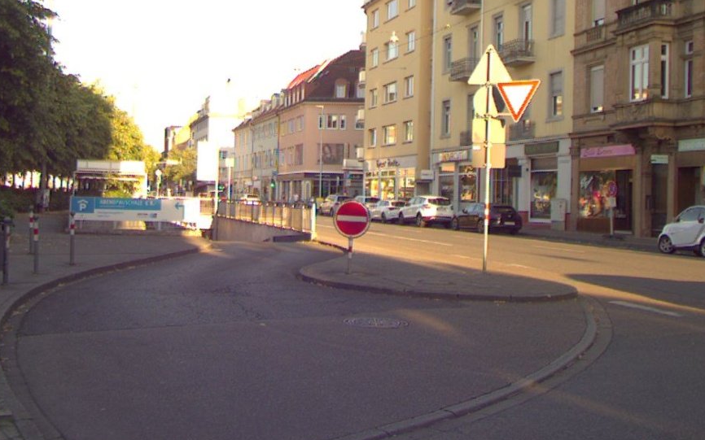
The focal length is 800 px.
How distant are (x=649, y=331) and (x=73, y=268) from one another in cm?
891

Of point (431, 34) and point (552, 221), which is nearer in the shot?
point (552, 221)

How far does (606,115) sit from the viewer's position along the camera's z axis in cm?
3692

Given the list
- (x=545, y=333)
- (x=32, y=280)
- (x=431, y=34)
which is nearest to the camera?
(x=545, y=333)

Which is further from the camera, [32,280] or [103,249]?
[103,249]

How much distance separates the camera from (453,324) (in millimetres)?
9606

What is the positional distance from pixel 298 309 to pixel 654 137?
27266mm

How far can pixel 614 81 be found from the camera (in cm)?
3465

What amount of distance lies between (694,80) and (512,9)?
1448 centimetres

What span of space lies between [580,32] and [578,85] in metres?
2.32

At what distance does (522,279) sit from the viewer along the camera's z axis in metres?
13.6

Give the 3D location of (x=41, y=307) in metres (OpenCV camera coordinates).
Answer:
(-3.79, 1.04, 9.40)

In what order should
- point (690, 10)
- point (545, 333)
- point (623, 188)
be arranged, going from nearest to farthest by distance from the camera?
point (545, 333), point (690, 10), point (623, 188)

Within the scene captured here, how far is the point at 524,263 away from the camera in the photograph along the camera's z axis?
1782cm

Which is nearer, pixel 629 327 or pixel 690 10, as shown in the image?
pixel 629 327

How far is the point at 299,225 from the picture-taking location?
87.7ft

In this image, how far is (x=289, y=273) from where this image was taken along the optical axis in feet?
45.1

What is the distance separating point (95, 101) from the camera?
160ft

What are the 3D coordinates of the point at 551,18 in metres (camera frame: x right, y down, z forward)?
(9.80, -9.74, 41.34)

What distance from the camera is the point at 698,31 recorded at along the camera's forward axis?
31.7 meters

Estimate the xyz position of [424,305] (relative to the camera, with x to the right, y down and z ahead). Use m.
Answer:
(0.92, 1.08, 10.97)

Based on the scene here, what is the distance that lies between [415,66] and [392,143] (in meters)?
6.35

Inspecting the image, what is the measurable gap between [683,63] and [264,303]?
2745 cm
